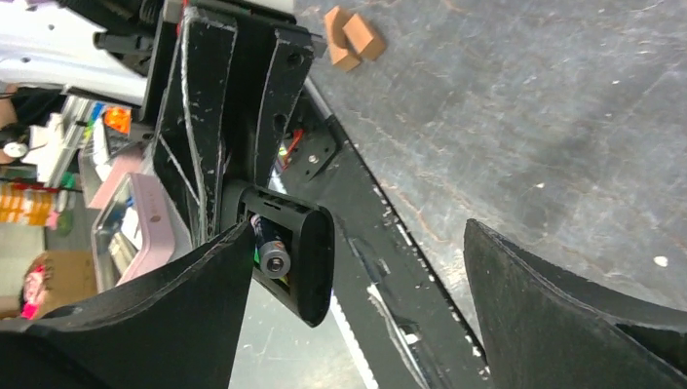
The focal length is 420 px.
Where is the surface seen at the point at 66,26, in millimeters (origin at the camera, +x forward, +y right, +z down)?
(337, -219, -133)

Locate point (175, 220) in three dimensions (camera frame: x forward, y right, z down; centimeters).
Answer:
(76.3, -29.6, 4.6)

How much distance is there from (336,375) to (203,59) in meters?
0.380

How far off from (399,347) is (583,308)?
36.2 cm

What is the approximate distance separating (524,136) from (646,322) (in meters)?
0.324

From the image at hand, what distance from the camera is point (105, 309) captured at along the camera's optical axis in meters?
0.076

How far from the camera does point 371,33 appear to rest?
0.467 meters

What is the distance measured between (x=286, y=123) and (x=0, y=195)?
14.904 ft

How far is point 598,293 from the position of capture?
0.269 ft

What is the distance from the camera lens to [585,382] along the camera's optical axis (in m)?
0.068

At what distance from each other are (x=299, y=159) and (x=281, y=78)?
339mm

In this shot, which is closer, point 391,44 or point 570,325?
point 570,325

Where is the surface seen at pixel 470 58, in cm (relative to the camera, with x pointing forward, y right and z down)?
(40.0, 12.4, -13.3)

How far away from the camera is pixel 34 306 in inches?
97.48

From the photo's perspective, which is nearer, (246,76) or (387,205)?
(246,76)

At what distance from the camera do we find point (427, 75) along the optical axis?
0.433 metres

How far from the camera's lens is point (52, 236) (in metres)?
3.873

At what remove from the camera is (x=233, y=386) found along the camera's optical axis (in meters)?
0.579

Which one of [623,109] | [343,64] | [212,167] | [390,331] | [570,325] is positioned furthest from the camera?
[343,64]

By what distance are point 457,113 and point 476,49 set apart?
6.5cm

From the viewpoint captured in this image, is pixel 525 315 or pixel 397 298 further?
pixel 397 298

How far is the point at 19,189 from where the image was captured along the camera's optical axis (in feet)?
12.395

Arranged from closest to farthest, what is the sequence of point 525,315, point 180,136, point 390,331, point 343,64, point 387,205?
1. point 525,315
2. point 180,136
3. point 390,331
4. point 387,205
5. point 343,64
